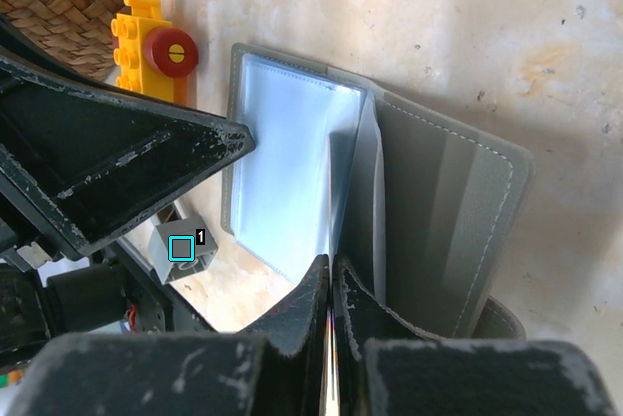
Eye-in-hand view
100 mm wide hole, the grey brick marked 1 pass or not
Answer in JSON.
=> {"result": true}
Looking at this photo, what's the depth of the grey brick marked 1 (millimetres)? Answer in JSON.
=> {"result_mm": 243}
